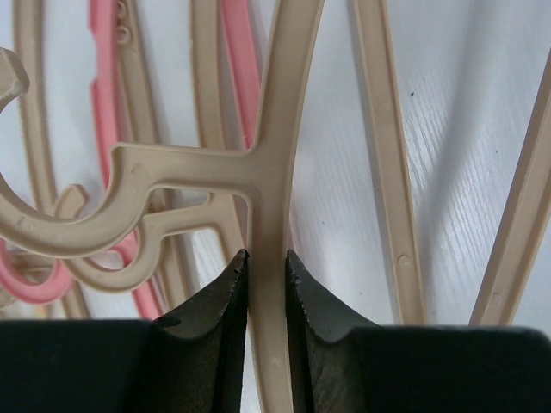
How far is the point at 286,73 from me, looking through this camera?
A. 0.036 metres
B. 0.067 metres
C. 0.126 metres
C
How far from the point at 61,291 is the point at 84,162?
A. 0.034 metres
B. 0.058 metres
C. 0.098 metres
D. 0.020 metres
C
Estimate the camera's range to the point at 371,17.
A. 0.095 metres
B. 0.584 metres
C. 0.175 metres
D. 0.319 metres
C
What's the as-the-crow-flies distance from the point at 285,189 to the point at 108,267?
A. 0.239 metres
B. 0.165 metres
B
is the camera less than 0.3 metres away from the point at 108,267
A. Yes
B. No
A
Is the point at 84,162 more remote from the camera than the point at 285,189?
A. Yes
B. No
A
